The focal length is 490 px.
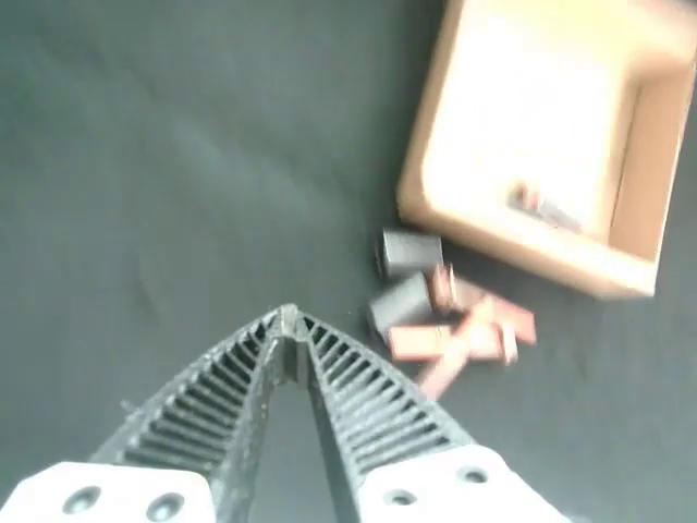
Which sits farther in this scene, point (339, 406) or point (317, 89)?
point (317, 89)

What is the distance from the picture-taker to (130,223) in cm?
23.6

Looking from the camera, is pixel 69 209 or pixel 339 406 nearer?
pixel 339 406

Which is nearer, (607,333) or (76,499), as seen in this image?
(76,499)

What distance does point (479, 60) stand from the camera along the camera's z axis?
0.29 meters

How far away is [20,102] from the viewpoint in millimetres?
229

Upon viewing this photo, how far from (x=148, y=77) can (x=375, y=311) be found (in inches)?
6.32

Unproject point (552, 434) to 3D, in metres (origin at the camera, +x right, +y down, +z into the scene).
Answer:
(0.122, 0.102, 0.282)

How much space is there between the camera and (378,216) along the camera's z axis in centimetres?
26.7

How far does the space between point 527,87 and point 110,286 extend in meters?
0.25

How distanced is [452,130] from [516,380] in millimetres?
145

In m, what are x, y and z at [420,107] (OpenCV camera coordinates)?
(0.046, -0.082, 0.278)

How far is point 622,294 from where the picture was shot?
0.949ft

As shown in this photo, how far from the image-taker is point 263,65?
259 mm

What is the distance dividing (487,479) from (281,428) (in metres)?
0.18

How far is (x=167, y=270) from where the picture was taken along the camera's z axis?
23.8 cm

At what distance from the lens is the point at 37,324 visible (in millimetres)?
223

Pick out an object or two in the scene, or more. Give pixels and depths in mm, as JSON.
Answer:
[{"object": "sleeves", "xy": [401, 278], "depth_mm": 264}]
